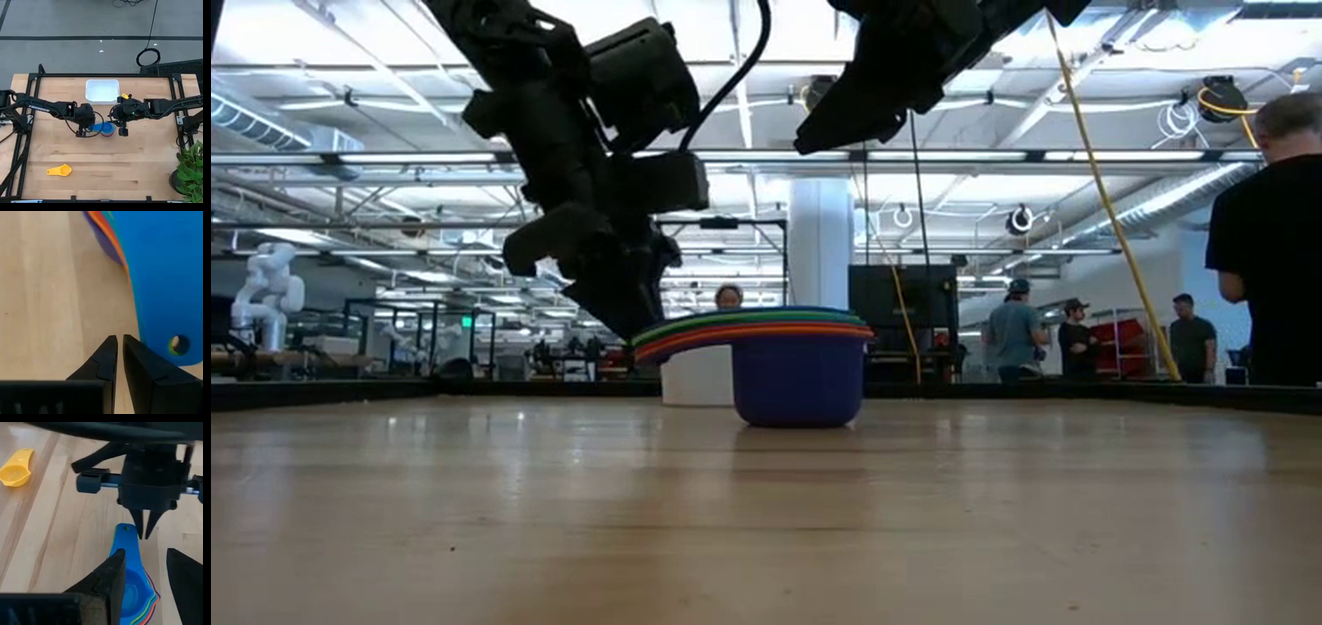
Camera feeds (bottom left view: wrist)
<question>check: width of the yellow cup at pixel (x=16, y=471) < 0.9 inches?</question>
<answer>no</answer>
<question>At what distance from the camera does the yellow cup at pixel (x=16, y=471) appear, in inches? A rough figure will do. Just the number.</question>
<answer>14</answer>
